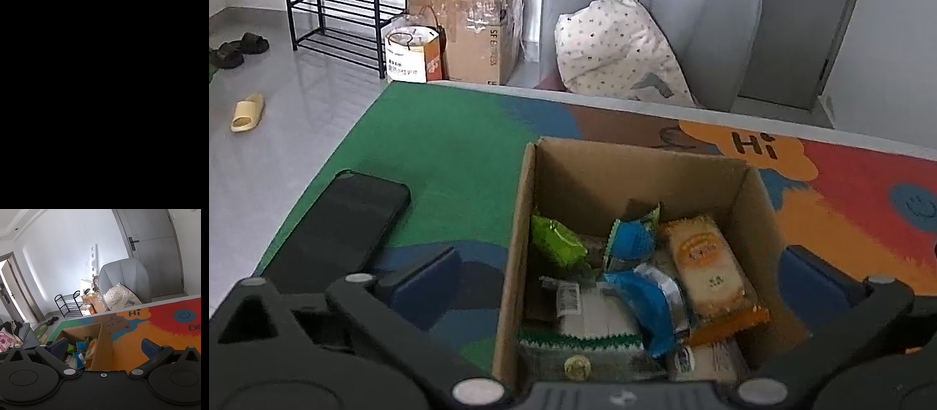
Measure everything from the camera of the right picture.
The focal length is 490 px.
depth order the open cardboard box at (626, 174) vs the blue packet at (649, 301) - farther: The open cardboard box
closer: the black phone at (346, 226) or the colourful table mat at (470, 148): The black phone
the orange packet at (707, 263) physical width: 3.8 centimetres
